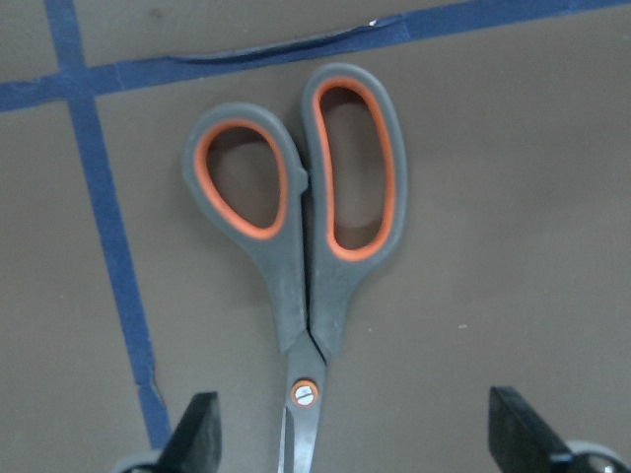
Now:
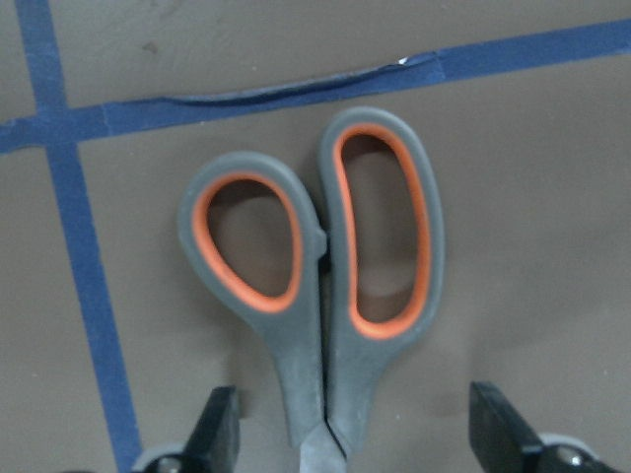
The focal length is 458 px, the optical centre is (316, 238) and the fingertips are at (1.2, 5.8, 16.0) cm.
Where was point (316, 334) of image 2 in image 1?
[300, 257]
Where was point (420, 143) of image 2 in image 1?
[387, 94]
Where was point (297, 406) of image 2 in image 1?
[283, 318]
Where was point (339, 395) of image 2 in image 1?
[319, 308]
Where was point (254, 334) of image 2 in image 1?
[248, 257]
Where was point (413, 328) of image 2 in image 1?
[381, 252]
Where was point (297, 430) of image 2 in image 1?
[284, 338]
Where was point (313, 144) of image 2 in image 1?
[296, 95]
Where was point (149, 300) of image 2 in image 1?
[158, 230]
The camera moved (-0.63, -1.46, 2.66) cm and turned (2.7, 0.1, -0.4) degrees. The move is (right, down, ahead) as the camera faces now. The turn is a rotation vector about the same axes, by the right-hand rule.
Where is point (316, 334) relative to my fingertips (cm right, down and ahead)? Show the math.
In image 1: (300, 257)
Lens distortion: small
Without the rotation = (300, 257) rotated by (-2.7, -0.1, 0.4) degrees = (299, 279)
Parallax in y = 279 - 334 = -55 px
Pixels from centre = 279 - 238 = 41 px
Depth = (focal length * move down - pixels from centre * move ahead) / parallax = (458 * (-1.46) - 41 * 2.66) / (-55) = (-668.68 - 109.06) / (-55) = -777.74 / (-55) = 14.1 cm
Right of the camera = (x - centre x) * depth / focal length = (316 - 316) * 14.1 / 458 = 0.0 cm
Down from the camera = (y - centre y) * depth / focal length = (334 - 238) * 14.1 / 458 = 3.0 cm
From the fingertips = (right, down, depth) - fingertips = (0.0, 3.0, 14.1) - (1.2, 5.8, 16.0) = (-1.2, -2.8, -1.9) cm
Is that point where the fingertips would close? no
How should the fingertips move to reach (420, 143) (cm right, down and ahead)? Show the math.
In image 1: (387, 94)
Lens distortion: small
Without the rotation = (387, 94) rotated by (-2.7, -0.1, 0.4) degrees = (386, 118)
Parallax in x = 386 - 420 = -34 px
Pixels from centre = 386 - 316 = 70 px
Depth = (focal length * move right - pixels from centre * move ahead) / parallax = (458 * (-0.63) - 70 * 2.66) / (-34) = (-288.54 - 186.2) / (-34) = -474.74 / (-34) = 14.0 cm
Right of the camera = (x - centre x) * depth / focal length = (420 - 316) * 14.0 / 458 = 3.2 cm
Down from the camera = (y - centre y) * depth / focal length = (143 - 238) * 14.0 / 458 = -2.9 cm
From the fingertips = (right, down, depth) - fingertips = (3.2, -2.9, 14.0) - (1.2, 5.8, 16.0) = (2.0, -8.7, -2.0) cm
Is that point where the fingertips would close? no
